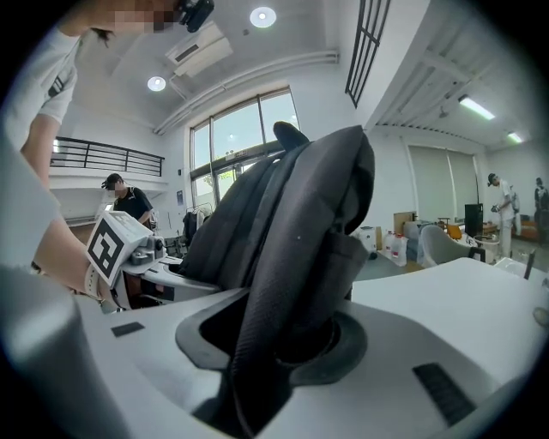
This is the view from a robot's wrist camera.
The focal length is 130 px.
Estimate the distance between the camera and pixel column 180, row 172. Roughly is fine. Answer: 3.3 m.
Estimate the distance between the camera and pixel column 233, row 129. Roughly is fine. Answer: 3.0 m.
Estimate the distance between the camera and pixel column 389, row 208. Roughly is fine. Answer: 2.1 m.
Estimate the distance between the camera and pixel column 381, row 186. Roughly is fine. Answer: 2.1 m.
Estimate the distance between the camera and pixel column 375, row 196. Roughly is fine. Answer: 2.1 m.
Estimate the distance between the camera and pixel column 240, row 153. Roughly is fine. Answer: 3.0 m.
